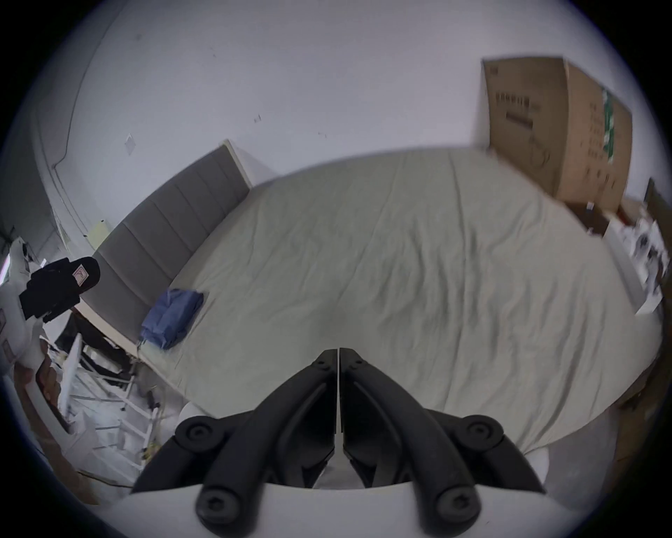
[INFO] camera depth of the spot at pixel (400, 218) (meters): 0.491
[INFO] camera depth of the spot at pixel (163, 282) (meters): 0.632
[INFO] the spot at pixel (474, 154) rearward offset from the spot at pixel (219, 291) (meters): 0.167
